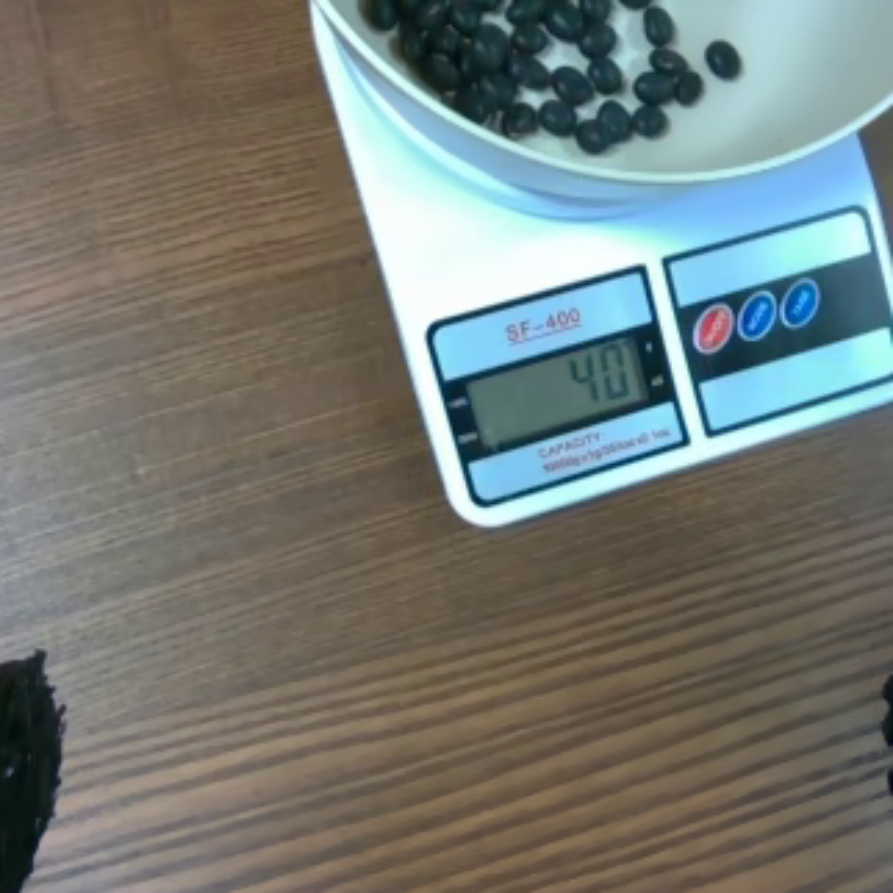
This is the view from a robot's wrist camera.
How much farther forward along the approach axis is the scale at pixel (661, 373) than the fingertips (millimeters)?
173 millimeters.
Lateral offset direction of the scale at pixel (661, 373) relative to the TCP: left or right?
Right.
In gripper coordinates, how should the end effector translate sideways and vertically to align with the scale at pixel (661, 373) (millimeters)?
Right: 49 millimeters, down: 39 millimeters.
